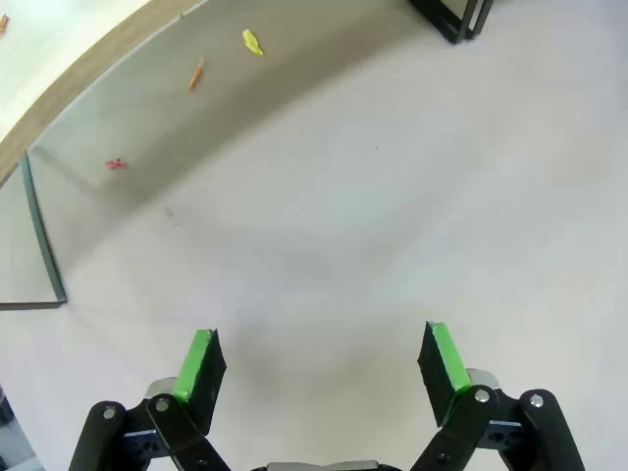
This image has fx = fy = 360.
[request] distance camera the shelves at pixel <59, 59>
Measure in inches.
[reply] approx. 3.7 in
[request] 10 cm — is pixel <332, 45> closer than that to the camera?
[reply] no
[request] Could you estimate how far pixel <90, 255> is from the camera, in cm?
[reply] approx. 26.4 cm
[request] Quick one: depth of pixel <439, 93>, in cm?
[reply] approx. 23.7 cm
